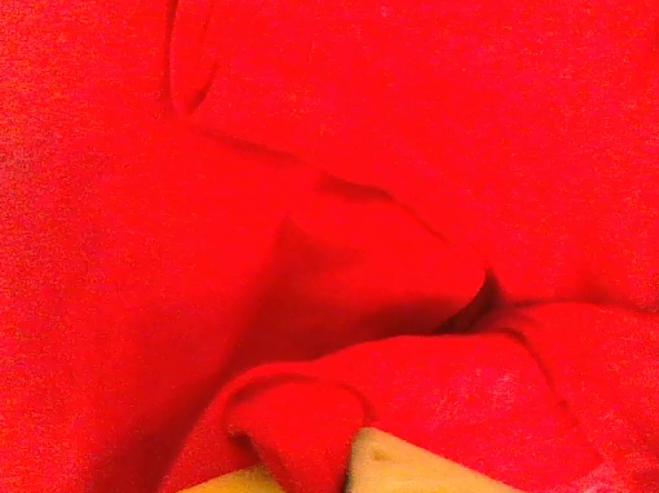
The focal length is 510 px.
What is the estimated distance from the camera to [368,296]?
12.8 cm

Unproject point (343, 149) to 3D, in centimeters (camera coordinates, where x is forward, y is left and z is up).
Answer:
(12.0, -0.3, 2.3)

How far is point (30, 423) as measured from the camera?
108mm

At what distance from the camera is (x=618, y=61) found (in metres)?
0.148

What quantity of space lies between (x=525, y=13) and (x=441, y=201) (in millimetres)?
53

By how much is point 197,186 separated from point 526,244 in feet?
0.304

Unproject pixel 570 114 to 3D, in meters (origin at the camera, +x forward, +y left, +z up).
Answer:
(0.147, -0.069, 0.038)

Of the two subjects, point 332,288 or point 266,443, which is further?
point 332,288

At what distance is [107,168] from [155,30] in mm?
29

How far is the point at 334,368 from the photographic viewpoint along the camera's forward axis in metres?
0.104

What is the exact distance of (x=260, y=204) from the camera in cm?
11.9

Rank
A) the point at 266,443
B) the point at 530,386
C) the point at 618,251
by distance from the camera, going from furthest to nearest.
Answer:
the point at 618,251 > the point at 530,386 > the point at 266,443

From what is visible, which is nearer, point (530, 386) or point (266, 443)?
point (266, 443)

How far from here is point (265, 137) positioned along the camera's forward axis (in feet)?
0.372

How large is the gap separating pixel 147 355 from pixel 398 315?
6.2cm

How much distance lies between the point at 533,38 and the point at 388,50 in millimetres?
43

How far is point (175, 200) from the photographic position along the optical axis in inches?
4.43

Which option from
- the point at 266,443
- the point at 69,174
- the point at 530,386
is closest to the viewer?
the point at 266,443

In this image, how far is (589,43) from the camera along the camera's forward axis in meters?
0.143

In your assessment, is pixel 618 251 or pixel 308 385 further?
pixel 618 251

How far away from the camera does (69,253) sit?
10.6cm

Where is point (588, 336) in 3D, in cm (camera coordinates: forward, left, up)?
(13.8, -7.1, -2.5)

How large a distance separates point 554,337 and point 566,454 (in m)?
0.031
